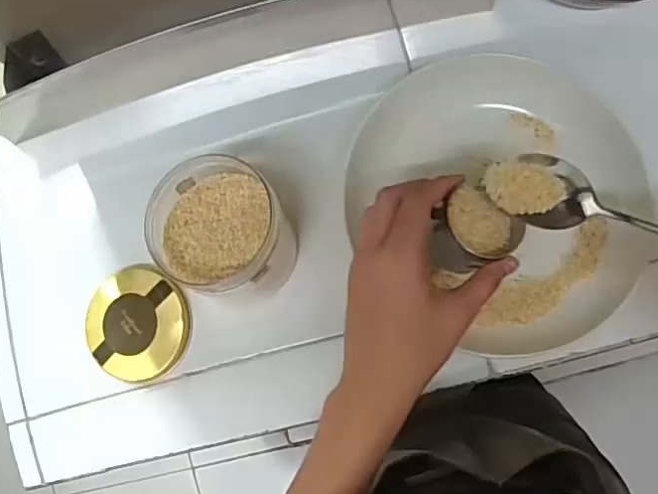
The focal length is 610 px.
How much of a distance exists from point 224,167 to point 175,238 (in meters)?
0.06

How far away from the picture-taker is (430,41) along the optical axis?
50.6 centimetres

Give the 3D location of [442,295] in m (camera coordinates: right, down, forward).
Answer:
(0.066, 0.028, 0.348)

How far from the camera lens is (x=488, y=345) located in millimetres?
442

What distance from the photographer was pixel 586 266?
441mm

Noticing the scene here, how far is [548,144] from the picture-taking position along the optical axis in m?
0.47

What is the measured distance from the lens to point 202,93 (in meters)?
0.51

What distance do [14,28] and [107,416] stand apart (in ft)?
1.41

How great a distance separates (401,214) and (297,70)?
214mm

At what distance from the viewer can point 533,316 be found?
1.437 feet

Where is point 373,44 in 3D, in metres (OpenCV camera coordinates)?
(0.033, -0.174, 0.501)

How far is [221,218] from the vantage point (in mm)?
419

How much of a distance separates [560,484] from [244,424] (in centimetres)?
24.6

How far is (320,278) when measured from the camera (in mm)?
467

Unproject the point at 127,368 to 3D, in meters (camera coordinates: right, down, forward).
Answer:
(-0.165, 0.092, 0.467)

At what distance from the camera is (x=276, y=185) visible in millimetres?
491
